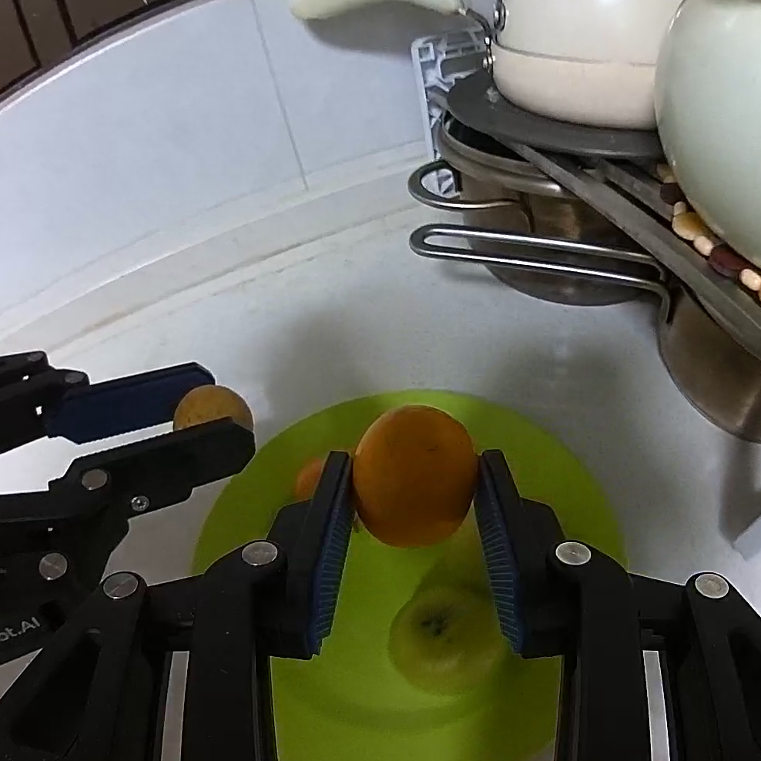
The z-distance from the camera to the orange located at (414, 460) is four inches.
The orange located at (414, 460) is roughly one inch across.
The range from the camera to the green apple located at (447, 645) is six inches.
